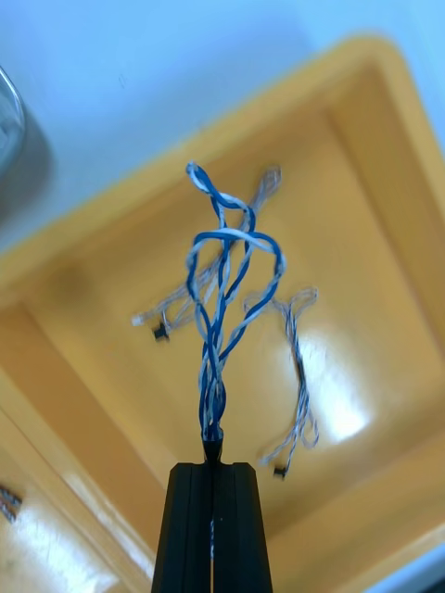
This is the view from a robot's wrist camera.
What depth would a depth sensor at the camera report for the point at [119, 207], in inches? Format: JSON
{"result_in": 8.0}
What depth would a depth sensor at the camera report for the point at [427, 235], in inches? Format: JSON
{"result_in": 10.1}
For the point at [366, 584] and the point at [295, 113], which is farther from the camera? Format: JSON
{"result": "point at [366, 584]"}
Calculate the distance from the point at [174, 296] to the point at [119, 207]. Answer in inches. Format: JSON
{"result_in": 3.7}
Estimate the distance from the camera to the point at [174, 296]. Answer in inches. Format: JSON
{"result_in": 11.0}
